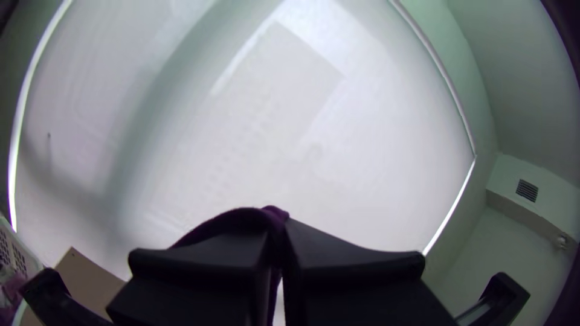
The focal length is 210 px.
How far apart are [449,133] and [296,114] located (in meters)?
0.75

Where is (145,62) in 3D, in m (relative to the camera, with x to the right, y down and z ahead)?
(-0.295, -0.237, 0.362)

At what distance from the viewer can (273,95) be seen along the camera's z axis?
1.513 feet

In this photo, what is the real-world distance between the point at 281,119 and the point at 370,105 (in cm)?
27.1

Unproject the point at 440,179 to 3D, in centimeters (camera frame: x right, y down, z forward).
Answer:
(75.0, 5.7, 73.0)

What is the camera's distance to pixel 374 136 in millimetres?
563

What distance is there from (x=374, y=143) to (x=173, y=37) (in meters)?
0.61

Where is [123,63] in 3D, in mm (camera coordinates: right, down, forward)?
(-352, -240, 344)

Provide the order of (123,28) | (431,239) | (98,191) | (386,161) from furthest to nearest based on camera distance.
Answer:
(431,239) > (386,161) > (98,191) > (123,28)

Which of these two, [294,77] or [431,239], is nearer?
[294,77]

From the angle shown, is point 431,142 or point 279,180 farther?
point 431,142

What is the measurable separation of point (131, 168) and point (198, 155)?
0.17 m

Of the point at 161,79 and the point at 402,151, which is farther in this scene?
the point at 402,151

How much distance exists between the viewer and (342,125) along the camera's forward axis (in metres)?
0.53

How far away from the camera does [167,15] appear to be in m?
0.34

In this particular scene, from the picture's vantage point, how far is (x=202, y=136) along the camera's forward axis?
1.461ft

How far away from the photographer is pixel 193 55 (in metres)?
0.39

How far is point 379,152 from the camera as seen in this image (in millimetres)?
584

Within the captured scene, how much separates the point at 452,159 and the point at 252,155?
0.94m

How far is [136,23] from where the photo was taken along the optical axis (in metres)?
0.32

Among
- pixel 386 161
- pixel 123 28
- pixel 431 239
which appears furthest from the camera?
pixel 431 239

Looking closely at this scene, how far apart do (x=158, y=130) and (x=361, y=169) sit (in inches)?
21.78

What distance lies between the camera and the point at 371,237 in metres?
0.68
